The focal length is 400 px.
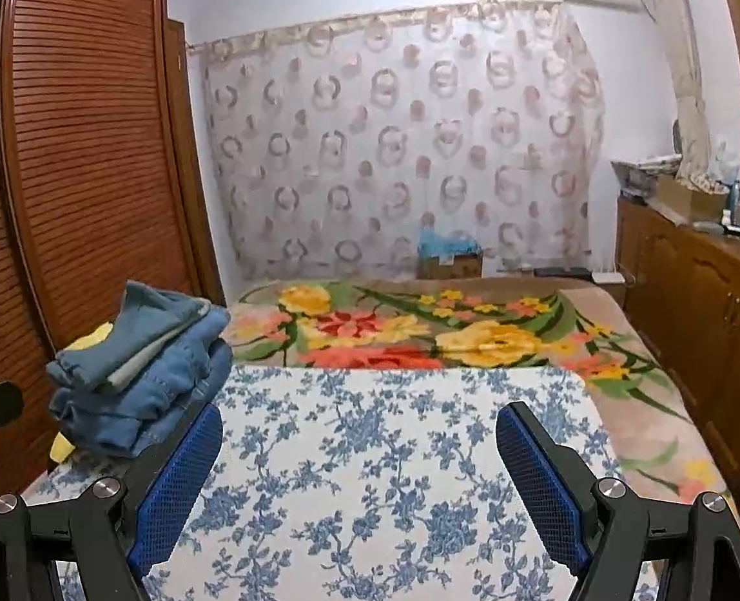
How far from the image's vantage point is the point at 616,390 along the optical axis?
0.822 meters

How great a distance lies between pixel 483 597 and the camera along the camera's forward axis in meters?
0.253

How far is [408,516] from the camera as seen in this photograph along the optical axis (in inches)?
13.66

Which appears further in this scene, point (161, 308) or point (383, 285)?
point (383, 285)

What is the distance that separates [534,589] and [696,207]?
172.8cm

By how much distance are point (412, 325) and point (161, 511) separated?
1.240m

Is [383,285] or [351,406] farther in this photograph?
[383,285]

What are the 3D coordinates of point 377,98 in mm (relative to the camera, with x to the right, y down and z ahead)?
(45, -1086, 1958)

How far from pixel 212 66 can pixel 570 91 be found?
209.7cm

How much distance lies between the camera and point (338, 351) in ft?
3.861

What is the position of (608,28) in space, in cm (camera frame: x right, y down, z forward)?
(133.9, -151.2, 153.6)

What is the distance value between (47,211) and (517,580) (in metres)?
1.191

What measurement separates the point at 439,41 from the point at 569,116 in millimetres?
798

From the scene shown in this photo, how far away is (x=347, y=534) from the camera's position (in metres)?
0.331

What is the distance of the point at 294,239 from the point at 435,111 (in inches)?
43.20

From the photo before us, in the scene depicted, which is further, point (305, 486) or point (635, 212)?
point (635, 212)

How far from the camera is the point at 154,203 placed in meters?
1.206

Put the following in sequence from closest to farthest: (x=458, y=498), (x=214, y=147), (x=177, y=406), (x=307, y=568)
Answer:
1. (x=307, y=568)
2. (x=458, y=498)
3. (x=177, y=406)
4. (x=214, y=147)

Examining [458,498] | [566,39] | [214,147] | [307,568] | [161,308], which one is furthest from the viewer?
[214,147]

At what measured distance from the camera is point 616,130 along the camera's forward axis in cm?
177.1

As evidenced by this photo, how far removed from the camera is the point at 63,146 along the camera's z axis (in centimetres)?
79.7

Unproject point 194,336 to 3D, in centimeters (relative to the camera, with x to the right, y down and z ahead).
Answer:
(-24.6, 5.1, 52.2)

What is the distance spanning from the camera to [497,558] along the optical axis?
28.7 cm
